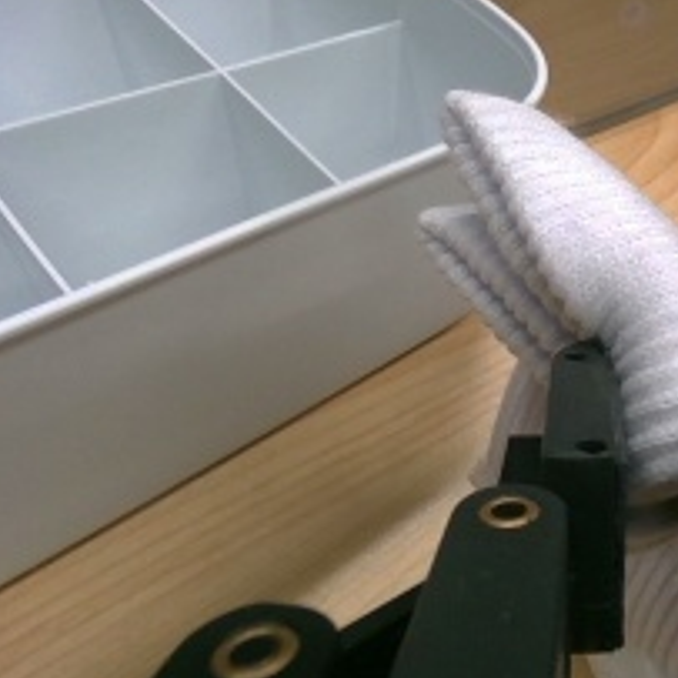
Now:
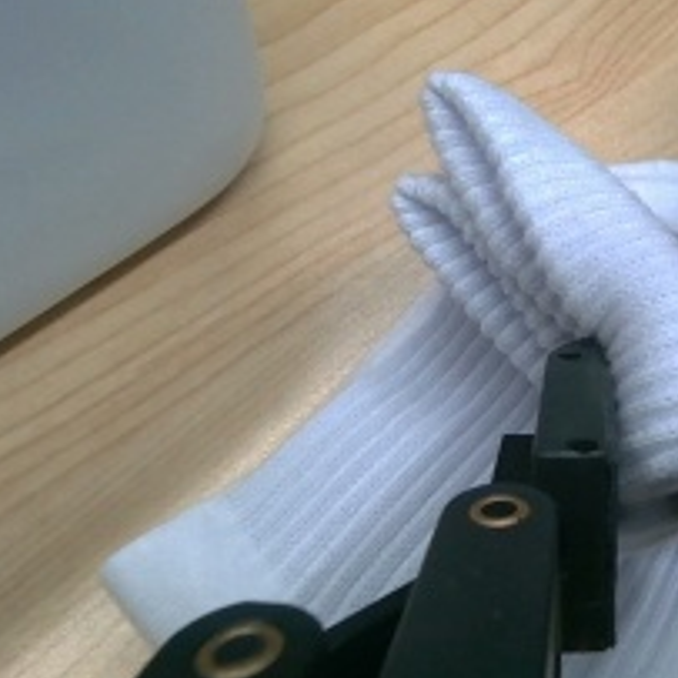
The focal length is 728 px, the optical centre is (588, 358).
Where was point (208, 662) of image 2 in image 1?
on the gripper
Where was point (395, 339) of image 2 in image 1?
hidden
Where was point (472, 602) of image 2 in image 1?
on the gripper
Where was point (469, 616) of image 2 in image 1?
on the gripper
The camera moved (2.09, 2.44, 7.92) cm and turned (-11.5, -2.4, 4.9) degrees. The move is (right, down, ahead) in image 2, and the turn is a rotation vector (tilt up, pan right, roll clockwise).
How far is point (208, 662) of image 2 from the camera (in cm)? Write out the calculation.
Match in image 1: it moves with the camera, so can't triangulate
Depth: about 5.7 cm
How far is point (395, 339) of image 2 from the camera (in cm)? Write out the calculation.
Match in image 1: hidden, so can't triangulate
Depth: about 20.8 cm
